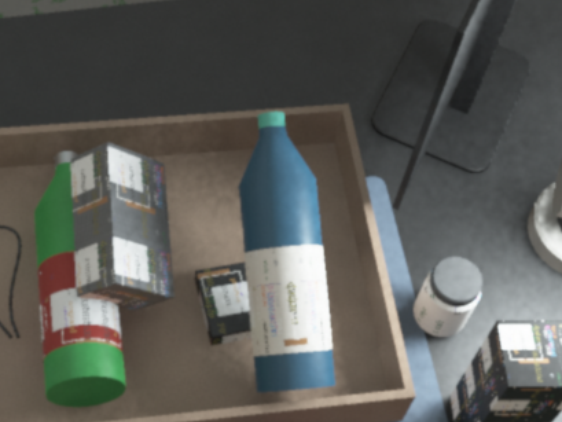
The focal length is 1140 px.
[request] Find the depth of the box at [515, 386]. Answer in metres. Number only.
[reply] 1.14
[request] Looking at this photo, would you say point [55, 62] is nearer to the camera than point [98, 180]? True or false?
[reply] False.
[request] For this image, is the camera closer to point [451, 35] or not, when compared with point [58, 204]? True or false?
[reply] False.
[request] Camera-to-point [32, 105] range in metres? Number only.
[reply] 1.50
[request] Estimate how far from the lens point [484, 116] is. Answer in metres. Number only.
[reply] 1.56
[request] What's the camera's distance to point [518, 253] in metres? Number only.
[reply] 1.47
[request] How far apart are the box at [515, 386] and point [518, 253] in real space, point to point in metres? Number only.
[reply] 0.35
